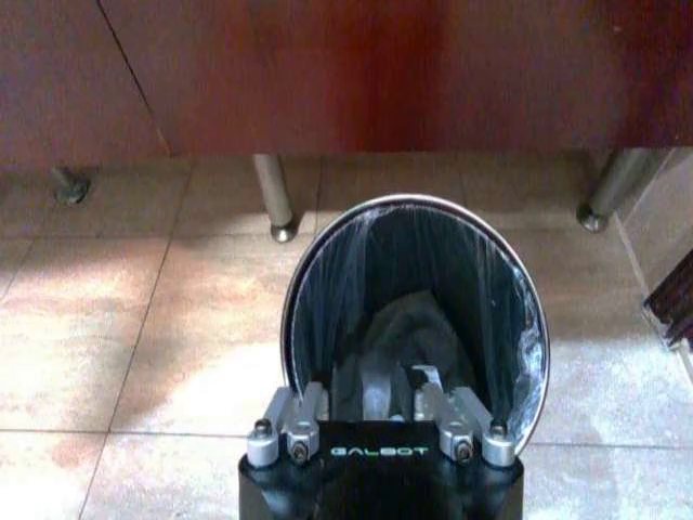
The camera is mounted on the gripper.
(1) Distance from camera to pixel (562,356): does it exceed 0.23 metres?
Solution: Yes
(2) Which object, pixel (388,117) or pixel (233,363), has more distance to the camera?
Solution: Pixel (233,363)
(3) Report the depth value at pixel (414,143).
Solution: 0.510 metres
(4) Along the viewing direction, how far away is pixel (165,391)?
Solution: 0.584 metres
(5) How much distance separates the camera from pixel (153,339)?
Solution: 0.628 metres
